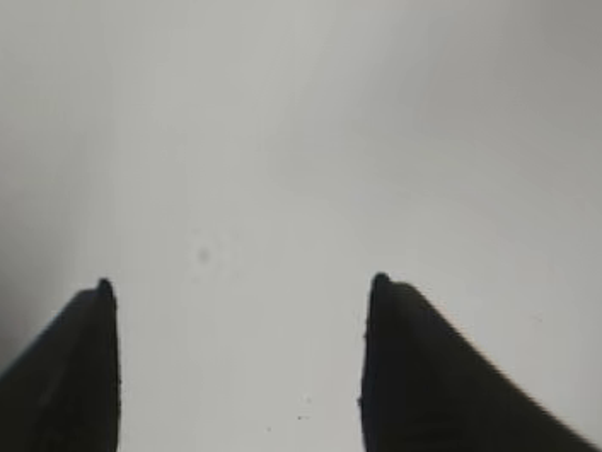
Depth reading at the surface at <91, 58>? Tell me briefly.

Looking through the camera, the surface at <91, 58> is about 29.9 centimeters away.

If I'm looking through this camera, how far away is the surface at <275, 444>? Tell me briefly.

Looking through the camera, the surface at <275, 444> is about 28.6 centimeters away.

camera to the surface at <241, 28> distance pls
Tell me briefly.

The surface at <241, 28> has a depth from the camera of 29.0 centimeters.

